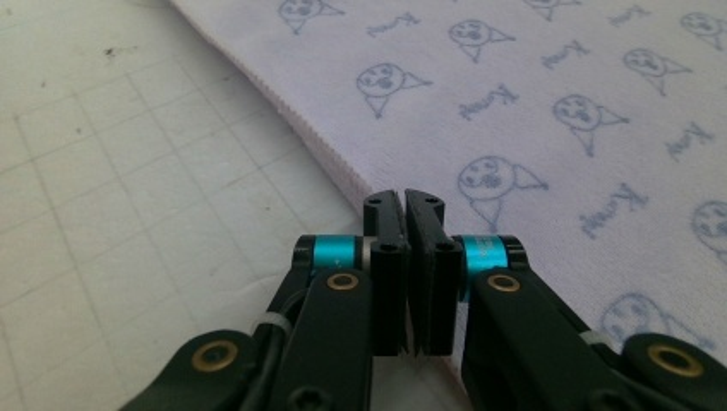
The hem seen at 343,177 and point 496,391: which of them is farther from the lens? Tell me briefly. Probably the hem seen at 343,177.
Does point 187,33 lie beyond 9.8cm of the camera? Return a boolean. true
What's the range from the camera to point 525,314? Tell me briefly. 6.3cm, roughly.
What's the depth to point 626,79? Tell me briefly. Estimated at 16.2cm.
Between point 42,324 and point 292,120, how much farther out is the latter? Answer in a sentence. Depth difference is 4.1cm.
